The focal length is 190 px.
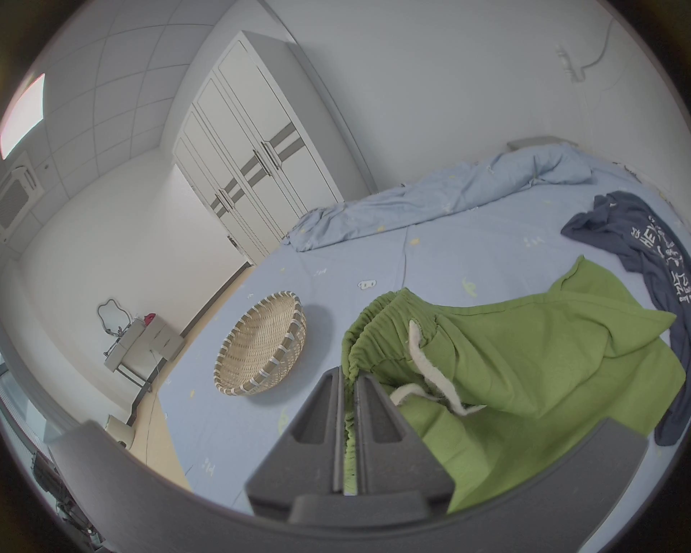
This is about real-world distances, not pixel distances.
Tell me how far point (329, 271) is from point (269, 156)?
111.8 cm

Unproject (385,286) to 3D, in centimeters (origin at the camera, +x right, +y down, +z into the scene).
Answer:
(9.6, 2.3, 42.6)

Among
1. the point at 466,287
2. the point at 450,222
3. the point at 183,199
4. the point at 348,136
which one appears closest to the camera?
the point at 466,287

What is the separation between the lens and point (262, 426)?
0.920ft

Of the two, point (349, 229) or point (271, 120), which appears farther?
point (271, 120)

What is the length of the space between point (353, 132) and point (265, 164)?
2.455 feet

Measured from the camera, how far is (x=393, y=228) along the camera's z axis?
2.044ft

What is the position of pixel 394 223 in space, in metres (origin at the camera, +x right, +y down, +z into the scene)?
(0.174, -0.185, 0.628)

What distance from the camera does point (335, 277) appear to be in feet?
1.865

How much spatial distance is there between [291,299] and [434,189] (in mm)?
594

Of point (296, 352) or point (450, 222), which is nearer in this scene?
point (296, 352)

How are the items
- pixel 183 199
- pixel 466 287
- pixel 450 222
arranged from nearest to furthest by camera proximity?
pixel 466 287, pixel 450 222, pixel 183 199

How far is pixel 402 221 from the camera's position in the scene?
612 mm

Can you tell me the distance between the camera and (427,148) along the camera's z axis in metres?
1.163

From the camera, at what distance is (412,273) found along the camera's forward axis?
0.413 meters

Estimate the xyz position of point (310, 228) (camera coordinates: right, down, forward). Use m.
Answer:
(-0.186, -0.262, 0.979)

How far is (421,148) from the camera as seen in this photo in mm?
1186

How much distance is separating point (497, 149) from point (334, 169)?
1208mm

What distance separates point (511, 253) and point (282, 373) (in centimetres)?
51.5

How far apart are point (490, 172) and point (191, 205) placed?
4.041 meters

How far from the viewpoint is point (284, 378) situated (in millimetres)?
353

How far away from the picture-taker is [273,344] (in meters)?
0.456

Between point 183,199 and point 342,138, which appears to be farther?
point 183,199
